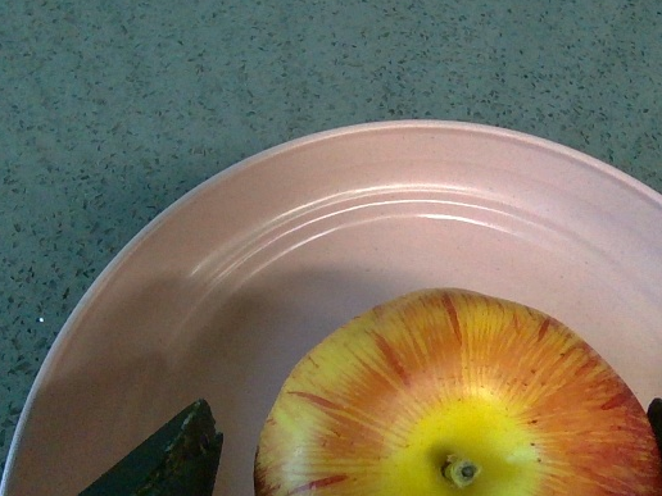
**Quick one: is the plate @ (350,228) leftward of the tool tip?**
yes

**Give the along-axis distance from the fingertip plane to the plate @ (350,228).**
~7.1 cm

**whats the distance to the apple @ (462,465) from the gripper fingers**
~2.7 cm

